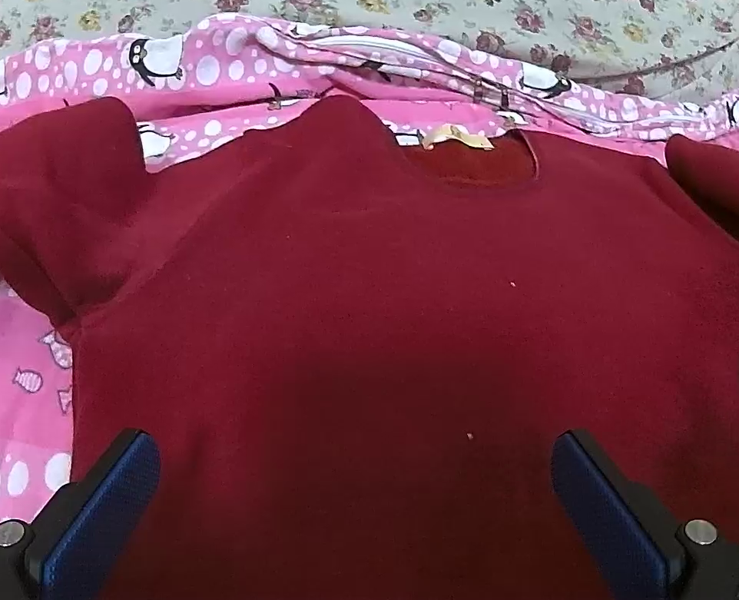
Measured from the camera, the point at (453,276) is 19.6 centimeters away.
The 3D distance between the point at (640,588) and the point at (453,276) comes to 14.8 centimeters.
The estimated depth of the point at (45,264) from the camera is 14.6 centimeters.
Seen from the camera, the point at (106,267) lies at a depth of 17.5 centimeters.
As far as I can tell, the point at (279,253) is 20.1 centimeters from the camera.
From the viewpoint of this photo, the point at (640,588) is 6.2 centimeters away.
The point at (734,276) appears at a camera distance of 20.6 centimeters.
A string stretched from the point at (106,267) to the point at (511,340) would measure 16.5 centimeters.
